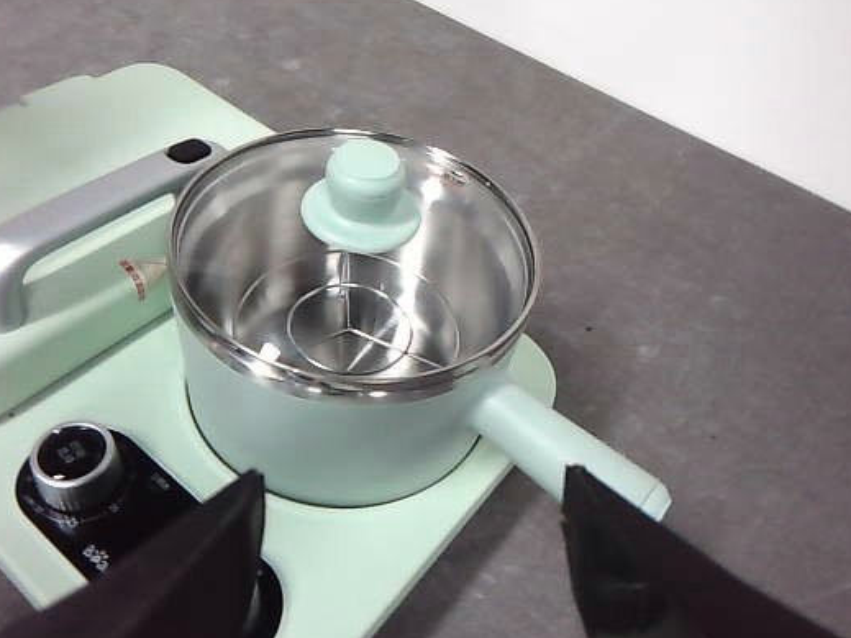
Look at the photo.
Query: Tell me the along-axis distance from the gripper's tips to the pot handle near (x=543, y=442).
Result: 15.3 cm
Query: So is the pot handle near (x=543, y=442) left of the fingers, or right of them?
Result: Right
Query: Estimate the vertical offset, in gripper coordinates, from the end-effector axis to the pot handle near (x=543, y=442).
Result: Down by 8.2 cm
